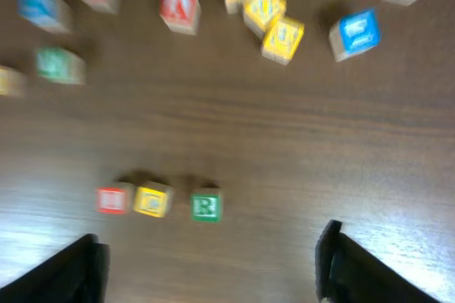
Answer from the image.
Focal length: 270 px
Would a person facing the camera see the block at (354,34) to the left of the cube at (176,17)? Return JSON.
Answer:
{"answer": "yes"}
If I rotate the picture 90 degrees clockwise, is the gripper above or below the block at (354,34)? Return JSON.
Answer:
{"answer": "above"}
